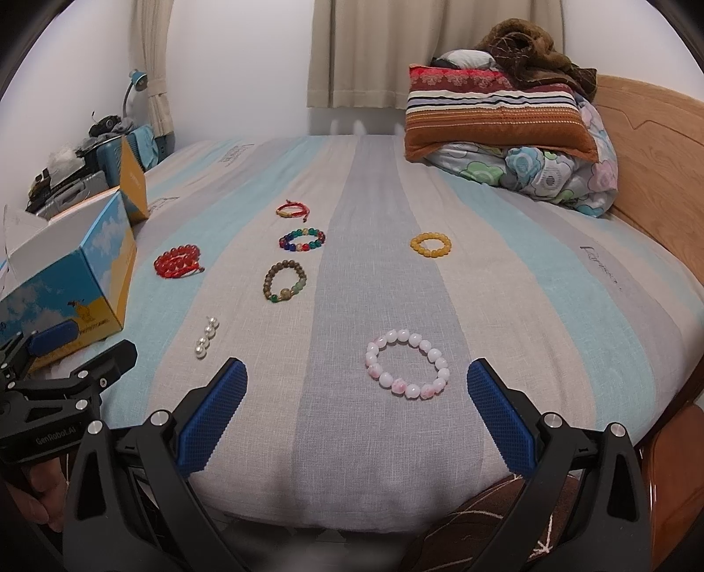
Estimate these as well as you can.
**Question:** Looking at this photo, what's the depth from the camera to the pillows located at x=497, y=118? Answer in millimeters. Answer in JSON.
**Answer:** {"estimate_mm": 634}

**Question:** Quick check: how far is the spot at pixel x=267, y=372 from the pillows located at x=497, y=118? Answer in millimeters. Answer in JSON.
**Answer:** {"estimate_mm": 881}

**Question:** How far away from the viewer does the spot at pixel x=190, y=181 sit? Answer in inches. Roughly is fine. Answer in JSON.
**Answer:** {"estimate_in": 30}

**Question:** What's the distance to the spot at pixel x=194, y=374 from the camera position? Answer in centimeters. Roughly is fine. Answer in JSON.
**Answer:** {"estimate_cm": 21}

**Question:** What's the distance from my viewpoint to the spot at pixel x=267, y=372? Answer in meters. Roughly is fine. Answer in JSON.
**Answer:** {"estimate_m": 0.22}

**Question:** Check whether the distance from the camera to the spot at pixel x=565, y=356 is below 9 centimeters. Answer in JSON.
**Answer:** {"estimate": false}

